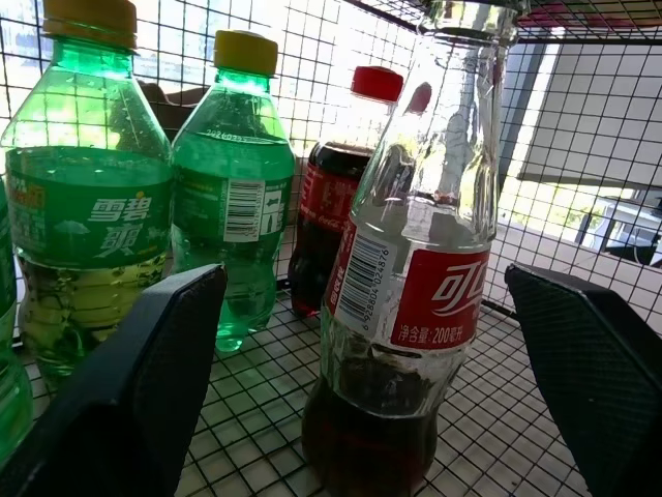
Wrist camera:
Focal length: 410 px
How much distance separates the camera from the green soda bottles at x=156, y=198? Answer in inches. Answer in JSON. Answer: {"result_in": 7}
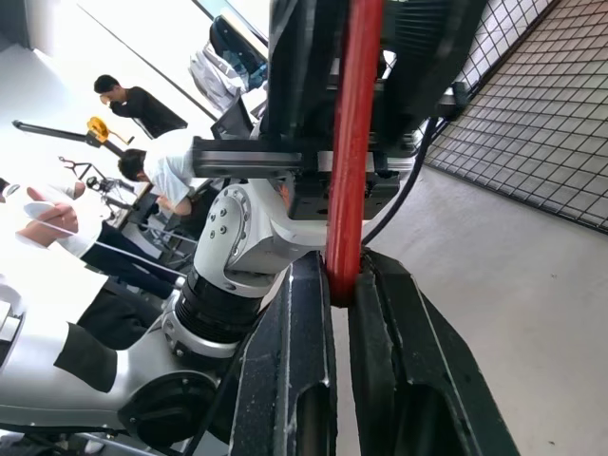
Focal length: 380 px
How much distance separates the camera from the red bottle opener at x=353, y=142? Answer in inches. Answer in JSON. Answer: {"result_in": 3}
